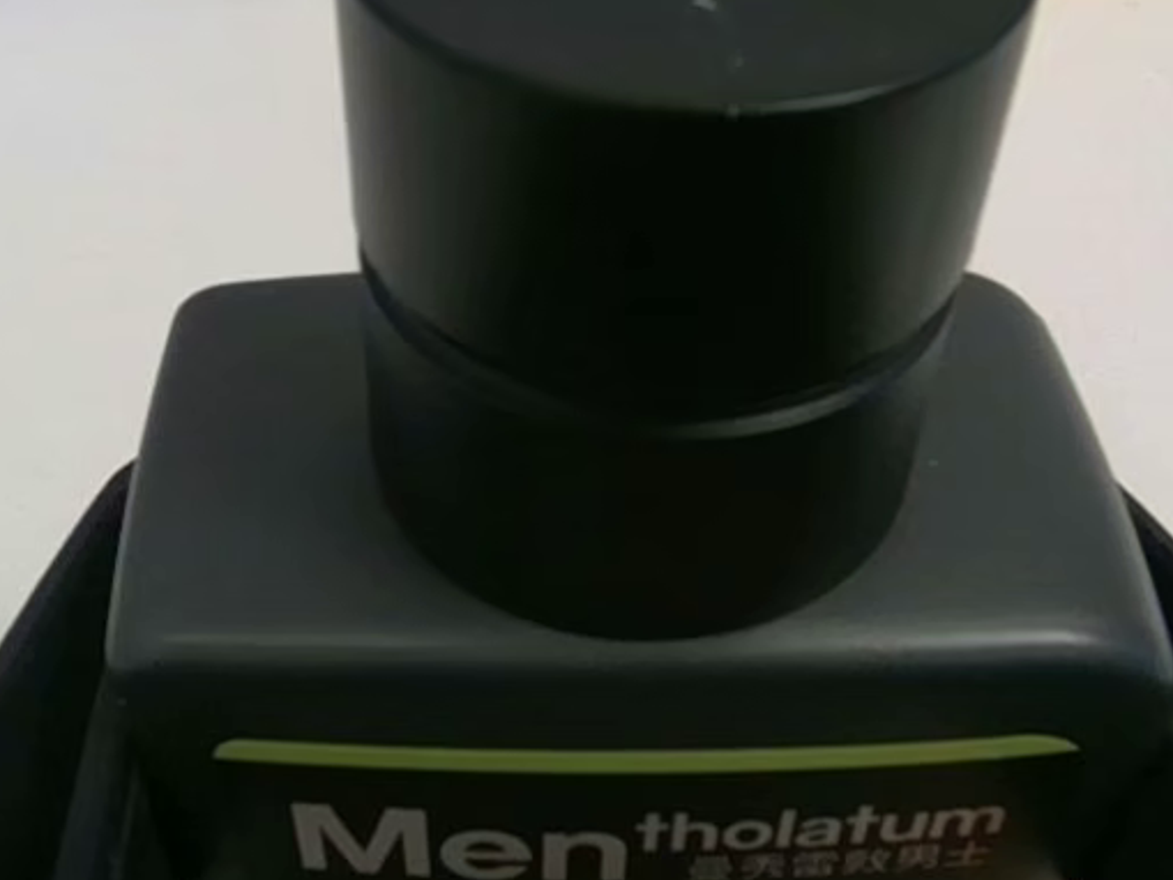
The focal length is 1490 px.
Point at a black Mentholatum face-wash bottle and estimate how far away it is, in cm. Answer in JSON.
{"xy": [646, 662], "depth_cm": 8.4}
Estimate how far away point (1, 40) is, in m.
0.324
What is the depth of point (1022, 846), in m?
0.095
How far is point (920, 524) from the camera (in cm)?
9.0
